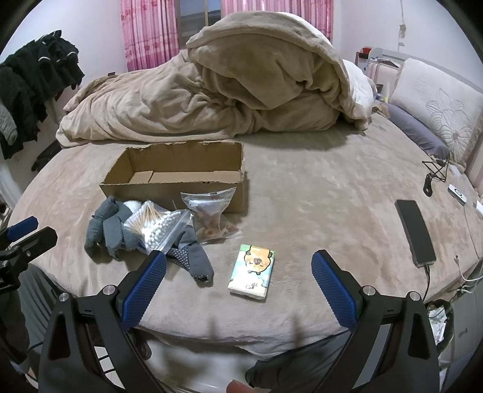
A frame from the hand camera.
Measured from the camera, the rumpled blanket located at x=226, y=91 is 0.424 metres away.
Measured from the camera, the tissue pack located at x=252, y=272 is 0.213 metres away.
Measured from the camera, the cardboard box located at x=178, y=172 is 0.382 metres away.
Edge to edge, the tissue pack located at x=252, y=272 spans 0.046 metres.
